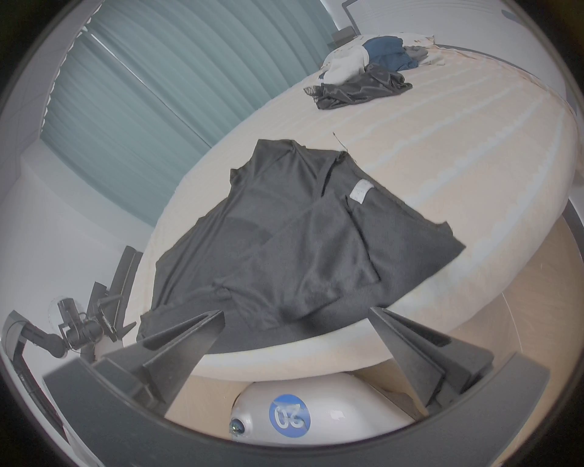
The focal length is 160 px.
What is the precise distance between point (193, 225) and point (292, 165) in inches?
12.32

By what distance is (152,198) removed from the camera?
5.410 ft

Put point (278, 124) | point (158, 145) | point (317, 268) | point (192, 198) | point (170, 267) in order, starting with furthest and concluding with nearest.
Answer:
point (158, 145), point (192, 198), point (278, 124), point (170, 267), point (317, 268)

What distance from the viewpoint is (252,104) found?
1201 mm

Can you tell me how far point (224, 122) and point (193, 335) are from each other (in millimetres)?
1760

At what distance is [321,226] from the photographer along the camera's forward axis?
0.515 feet

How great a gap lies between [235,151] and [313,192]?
540 mm

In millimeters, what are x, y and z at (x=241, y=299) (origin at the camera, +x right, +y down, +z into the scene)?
(-59, 76, 170)

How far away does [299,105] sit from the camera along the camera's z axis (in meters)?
0.486

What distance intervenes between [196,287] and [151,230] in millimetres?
2699

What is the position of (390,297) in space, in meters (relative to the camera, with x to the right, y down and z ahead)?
(0.075, 0.049, 0.103)

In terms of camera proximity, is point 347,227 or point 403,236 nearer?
point 403,236

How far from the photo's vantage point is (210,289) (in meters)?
0.214

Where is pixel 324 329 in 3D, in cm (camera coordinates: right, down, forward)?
(2.7, 8.1, 11.9)

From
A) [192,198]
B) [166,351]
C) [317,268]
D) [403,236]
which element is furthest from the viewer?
[192,198]

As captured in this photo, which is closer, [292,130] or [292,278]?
[292,278]

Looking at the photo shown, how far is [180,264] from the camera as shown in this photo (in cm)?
32.2

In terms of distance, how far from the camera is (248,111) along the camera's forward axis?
1239mm

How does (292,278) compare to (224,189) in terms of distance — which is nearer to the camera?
(292,278)

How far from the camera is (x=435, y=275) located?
92mm

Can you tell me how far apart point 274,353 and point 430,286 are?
0.481 feet

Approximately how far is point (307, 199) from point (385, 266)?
12.7 cm

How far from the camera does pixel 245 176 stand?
1.129 feet
